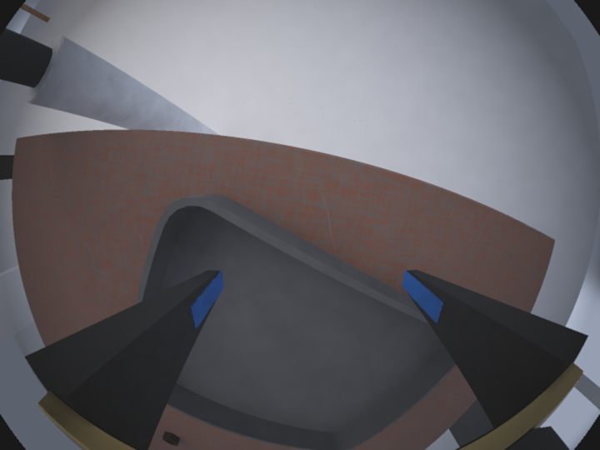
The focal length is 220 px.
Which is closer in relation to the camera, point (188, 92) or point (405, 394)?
point (405, 394)

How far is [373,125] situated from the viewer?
0.78 m

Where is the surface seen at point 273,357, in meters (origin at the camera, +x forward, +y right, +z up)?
(0.153, -0.021, -0.106)

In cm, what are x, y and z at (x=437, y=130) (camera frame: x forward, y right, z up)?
(78.6, 60.9, 42.0)

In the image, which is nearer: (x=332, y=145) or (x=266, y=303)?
(x=266, y=303)

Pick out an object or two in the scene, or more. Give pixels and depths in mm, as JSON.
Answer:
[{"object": "tray", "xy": [289, 332], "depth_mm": 149}, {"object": "nut", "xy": [171, 437], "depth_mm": 179}]

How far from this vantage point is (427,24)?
675mm

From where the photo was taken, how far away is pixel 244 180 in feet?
0.43

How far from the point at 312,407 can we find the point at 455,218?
218 mm

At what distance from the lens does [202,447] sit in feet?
0.64

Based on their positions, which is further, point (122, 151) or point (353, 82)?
point (353, 82)

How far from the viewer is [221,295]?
0.14 meters

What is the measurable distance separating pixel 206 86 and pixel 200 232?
87.5cm

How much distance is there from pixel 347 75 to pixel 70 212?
943 mm

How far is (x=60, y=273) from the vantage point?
5.36 inches

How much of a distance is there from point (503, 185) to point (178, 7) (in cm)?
199.1

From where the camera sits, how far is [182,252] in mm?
135

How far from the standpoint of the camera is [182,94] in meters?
0.72
